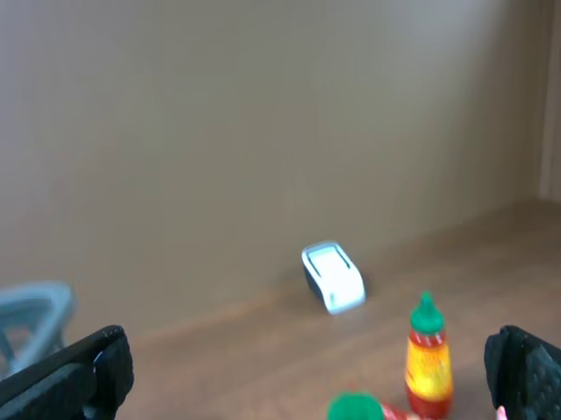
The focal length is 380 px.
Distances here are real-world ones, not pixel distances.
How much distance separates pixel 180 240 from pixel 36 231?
233 mm

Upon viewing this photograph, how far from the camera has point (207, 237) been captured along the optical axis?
0.77m

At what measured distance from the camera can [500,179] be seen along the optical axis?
3.267 feet

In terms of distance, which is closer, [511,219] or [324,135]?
[324,135]

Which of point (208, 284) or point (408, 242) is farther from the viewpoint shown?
point (408, 242)

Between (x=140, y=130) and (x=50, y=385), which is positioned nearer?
(x=50, y=385)

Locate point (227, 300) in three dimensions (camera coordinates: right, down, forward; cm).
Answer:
(-11.2, 19.4, 82.4)

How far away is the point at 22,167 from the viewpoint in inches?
25.18

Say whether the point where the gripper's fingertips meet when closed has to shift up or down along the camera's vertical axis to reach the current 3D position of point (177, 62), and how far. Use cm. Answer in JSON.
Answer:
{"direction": "up", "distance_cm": 28.7}

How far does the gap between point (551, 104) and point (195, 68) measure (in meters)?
0.93

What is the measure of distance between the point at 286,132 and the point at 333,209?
0.677 ft

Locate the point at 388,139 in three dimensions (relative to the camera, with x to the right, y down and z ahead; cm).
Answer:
(24.6, -16.1, 84.5)

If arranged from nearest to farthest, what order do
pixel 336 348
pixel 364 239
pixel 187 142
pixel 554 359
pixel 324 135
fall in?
1. pixel 554 359
2. pixel 336 348
3. pixel 187 142
4. pixel 324 135
5. pixel 364 239

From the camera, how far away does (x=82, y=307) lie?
73.2 cm

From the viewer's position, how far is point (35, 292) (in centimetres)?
43.3

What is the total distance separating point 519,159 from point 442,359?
0.79 meters

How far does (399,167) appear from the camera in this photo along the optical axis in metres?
0.88

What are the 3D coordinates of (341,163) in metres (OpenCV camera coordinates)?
(0.135, -0.101, 0.824)

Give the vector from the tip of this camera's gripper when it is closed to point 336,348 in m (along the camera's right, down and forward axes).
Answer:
(0.088, 0.203, 0.547)

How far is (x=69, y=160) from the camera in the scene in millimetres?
657

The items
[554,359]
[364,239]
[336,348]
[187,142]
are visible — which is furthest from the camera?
[364,239]

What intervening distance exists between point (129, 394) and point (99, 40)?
0.57m

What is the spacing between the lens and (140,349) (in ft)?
2.44

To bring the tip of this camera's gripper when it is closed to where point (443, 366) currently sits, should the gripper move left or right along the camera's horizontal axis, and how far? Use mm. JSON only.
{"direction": "right", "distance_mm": 194}

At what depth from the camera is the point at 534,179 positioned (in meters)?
1.04

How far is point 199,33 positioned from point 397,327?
62.1 cm

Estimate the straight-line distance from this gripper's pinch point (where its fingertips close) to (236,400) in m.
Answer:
0.56
